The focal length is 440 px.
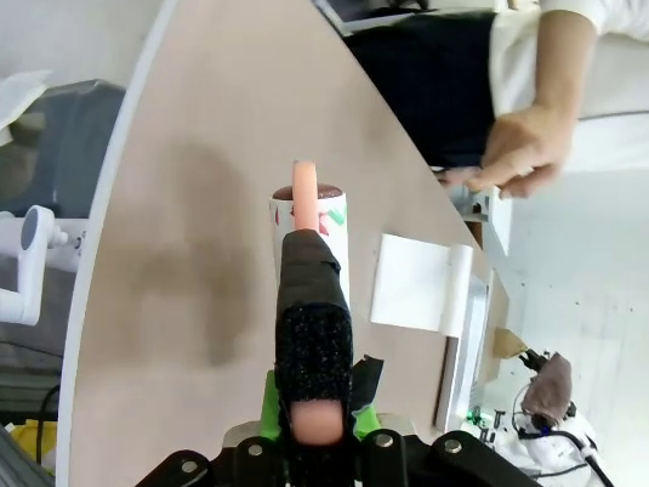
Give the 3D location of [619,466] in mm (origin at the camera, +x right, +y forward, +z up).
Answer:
(2734, 3008, -1985)

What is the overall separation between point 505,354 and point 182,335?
2767 mm

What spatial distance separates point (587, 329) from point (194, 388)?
13.994 feet

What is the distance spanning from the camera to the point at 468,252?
1.637ft

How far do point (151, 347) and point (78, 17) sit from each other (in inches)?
43.68

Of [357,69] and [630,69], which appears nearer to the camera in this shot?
[357,69]

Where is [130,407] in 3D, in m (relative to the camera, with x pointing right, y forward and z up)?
(-0.107, 0.211, -0.087)

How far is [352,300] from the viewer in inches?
17.54

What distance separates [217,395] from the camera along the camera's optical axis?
0.901ft

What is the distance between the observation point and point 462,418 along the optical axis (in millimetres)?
1056

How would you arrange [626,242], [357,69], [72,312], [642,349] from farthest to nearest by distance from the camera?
[626,242] → [642,349] → [357,69] → [72,312]

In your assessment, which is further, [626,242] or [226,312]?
[626,242]

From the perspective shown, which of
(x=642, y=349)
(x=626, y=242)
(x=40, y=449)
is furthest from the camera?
(x=626, y=242)

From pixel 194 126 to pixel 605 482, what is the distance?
1318mm

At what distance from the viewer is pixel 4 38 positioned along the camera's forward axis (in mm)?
756

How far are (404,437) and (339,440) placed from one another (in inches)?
0.71

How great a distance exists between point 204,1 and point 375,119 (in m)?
0.26

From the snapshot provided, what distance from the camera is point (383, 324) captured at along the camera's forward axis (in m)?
0.53

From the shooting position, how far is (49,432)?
28.18 inches

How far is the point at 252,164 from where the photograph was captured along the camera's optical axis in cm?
29.6

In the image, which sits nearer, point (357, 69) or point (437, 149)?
point (357, 69)

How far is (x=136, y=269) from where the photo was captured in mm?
217

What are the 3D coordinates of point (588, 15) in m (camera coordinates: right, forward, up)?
(0.337, 0.442, 0.304)
